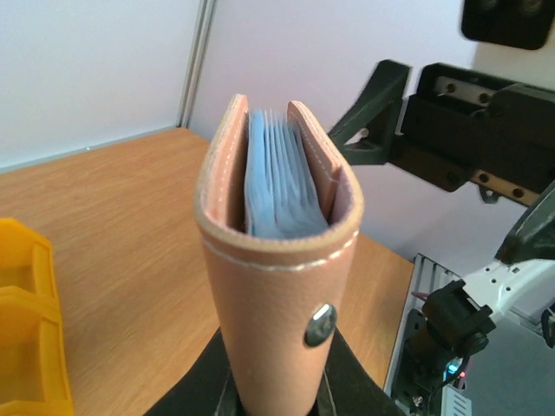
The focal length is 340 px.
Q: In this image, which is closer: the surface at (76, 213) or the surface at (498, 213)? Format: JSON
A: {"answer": "surface at (76, 213)"}
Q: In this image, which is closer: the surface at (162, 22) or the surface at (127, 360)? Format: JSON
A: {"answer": "surface at (127, 360)"}
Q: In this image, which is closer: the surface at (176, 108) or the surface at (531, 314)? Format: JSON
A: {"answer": "surface at (531, 314)"}
